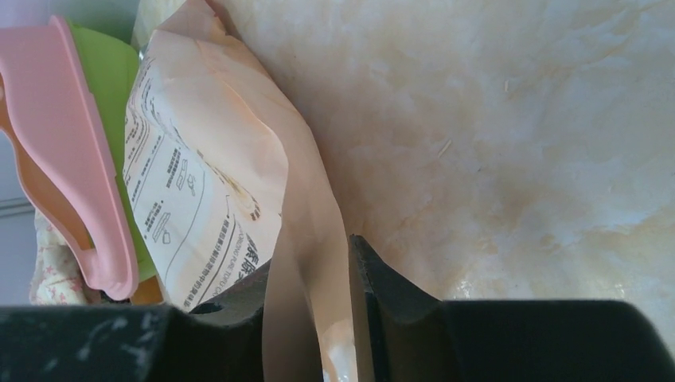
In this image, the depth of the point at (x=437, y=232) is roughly 195 mm.
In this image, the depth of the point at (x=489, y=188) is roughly 169 mm.
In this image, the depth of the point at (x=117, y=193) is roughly 377 mm.
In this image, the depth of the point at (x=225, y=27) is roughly 312 mm.
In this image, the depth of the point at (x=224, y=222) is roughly 214 mm.
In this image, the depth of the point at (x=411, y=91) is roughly 191 mm.
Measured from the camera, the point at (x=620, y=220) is 135 mm away.
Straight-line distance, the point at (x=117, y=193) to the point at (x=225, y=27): 217 mm.
